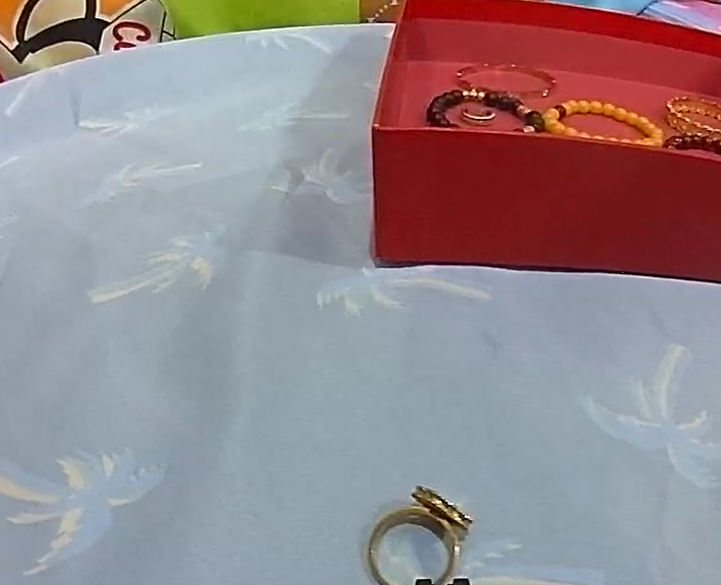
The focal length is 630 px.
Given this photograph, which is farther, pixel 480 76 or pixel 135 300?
pixel 480 76

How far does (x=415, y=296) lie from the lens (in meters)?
0.20

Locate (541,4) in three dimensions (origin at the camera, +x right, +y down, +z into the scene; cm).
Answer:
(10.6, -18.9, 35.9)

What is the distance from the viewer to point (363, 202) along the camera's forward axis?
245mm

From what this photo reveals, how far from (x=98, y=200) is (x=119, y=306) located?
90 mm

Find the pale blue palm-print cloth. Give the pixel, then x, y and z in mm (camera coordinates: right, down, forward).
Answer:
[135, 383], at (-66, 24, 174)

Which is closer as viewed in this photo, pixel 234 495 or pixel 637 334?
pixel 234 495

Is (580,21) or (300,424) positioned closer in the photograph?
(300,424)

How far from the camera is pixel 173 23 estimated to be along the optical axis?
0.40 metres

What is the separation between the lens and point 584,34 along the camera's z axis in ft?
1.20

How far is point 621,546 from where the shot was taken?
123mm

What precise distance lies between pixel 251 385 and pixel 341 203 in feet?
0.32

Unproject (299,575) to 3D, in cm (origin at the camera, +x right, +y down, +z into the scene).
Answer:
(-1.4, 6.0, 12.4)

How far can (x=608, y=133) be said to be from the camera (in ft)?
1.00

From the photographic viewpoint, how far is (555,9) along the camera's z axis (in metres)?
0.36

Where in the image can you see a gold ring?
(416,537)

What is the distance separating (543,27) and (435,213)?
245 millimetres

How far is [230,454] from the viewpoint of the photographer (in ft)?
0.50

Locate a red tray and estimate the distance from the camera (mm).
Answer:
(645, 221), 187 mm

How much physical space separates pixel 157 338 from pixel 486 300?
104 millimetres
